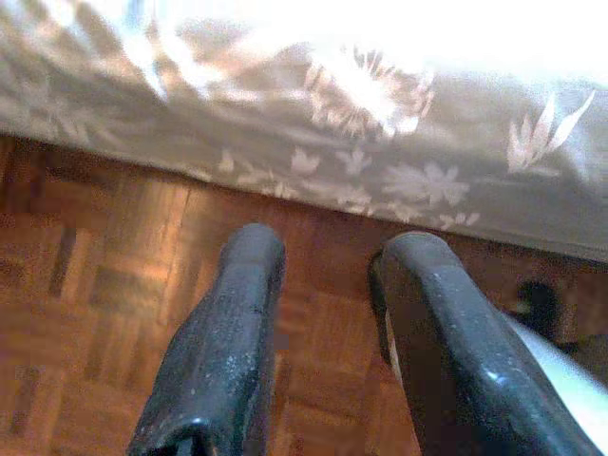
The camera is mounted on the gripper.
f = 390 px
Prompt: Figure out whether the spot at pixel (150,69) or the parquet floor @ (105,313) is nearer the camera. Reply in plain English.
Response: Weighing the parquet floor @ (105,313) against the spot at pixel (150,69) for camera distance, the nearer is the spot at pixel (150,69).

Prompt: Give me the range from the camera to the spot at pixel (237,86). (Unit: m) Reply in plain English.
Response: The z-distance from the camera to the spot at pixel (237,86) is 0.258 m.

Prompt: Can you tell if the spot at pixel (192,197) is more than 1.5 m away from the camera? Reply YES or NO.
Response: NO

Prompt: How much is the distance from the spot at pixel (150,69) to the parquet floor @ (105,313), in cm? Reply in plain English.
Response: The direct distance between the spot at pixel (150,69) and the parquet floor @ (105,313) works out to 53.8 cm.

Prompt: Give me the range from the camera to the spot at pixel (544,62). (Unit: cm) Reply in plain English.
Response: Measured from the camera, the spot at pixel (544,62) is 22.6 cm away.

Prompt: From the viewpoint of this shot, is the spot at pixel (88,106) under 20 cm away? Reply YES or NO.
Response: NO

